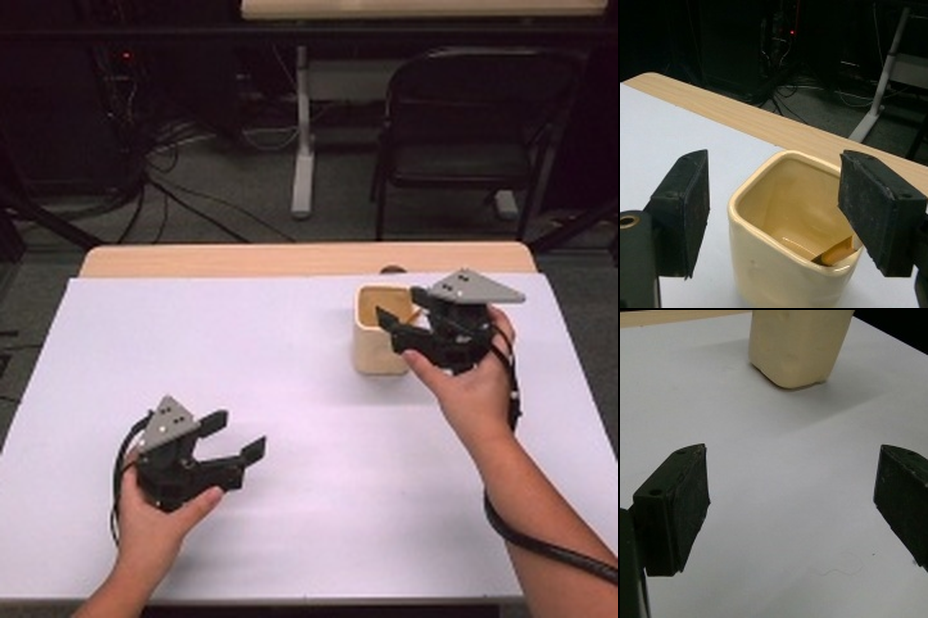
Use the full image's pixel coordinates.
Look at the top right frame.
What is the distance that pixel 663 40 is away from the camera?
1.406 metres

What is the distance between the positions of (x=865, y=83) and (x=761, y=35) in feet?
2.745

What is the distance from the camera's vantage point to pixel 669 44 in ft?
4.540

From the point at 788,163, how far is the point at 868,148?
26.0 centimetres

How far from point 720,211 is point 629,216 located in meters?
0.244

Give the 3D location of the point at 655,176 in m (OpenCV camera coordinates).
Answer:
(-0.149, 0.028, 0.339)

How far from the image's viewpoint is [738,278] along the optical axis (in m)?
0.208

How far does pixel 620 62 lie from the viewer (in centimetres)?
139.7

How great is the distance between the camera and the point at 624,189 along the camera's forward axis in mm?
319

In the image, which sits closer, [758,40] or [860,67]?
[758,40]

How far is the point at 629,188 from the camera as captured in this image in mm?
321

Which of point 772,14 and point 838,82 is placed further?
point 838,82

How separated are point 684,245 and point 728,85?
171.1cm

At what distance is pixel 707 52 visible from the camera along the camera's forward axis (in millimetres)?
1565

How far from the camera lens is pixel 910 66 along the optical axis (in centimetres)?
144.5

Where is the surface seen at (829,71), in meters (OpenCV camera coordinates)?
(0.355, -0.533, 1.826)

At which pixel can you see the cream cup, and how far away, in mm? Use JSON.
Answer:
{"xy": [788, 239], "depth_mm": 267}

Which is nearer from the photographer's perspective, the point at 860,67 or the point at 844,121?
the point at 844,121
